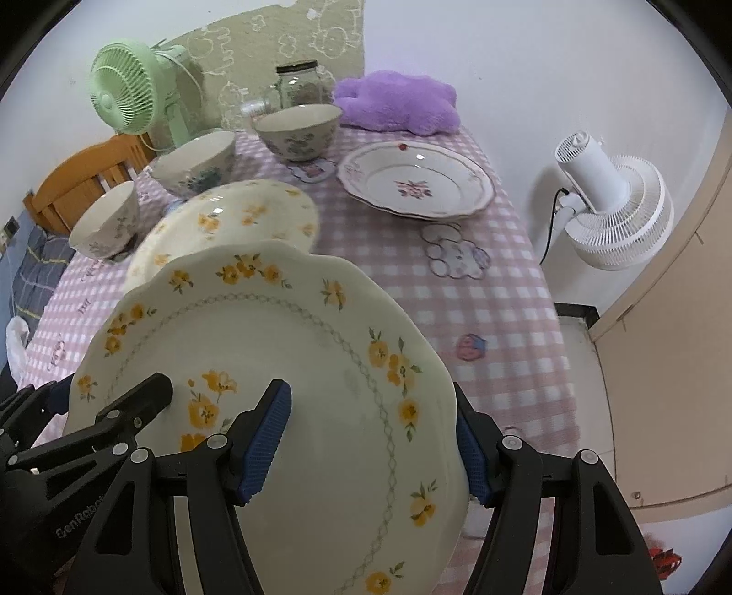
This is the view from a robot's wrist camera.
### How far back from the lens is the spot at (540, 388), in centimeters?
18.0 centimeters

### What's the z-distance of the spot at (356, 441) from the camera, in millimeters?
108 millimeters

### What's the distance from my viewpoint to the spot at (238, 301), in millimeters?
141 millimeters

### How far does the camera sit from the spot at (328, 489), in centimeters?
10.2 centimeters

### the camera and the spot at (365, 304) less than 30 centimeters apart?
yes

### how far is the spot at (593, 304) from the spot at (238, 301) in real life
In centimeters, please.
134.9 centimeters

